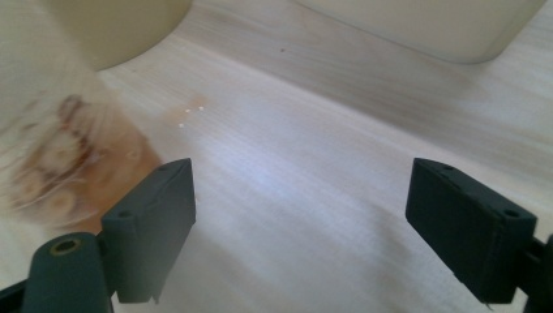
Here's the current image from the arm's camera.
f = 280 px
- Estimate how far from the lens the point at (x=470, y=283) is.
- 6.9 cm
- what depth is the point at (x=90, y=168) at
- 11.3 cm
- How far away from the viewer does the point at (x=429, y=20) sit?
- 15.0 cm
- Find the depth of the point at (x=436, y=150).
- 13.5 cm
- How far is the point at (x=463, y=39) from where the picture was taken?
- 14.9 cm
- If I drew a straight line from the point at (x=470, y=283) to the point at (x=436, y=150), how long would it be?
- 8.0 cm
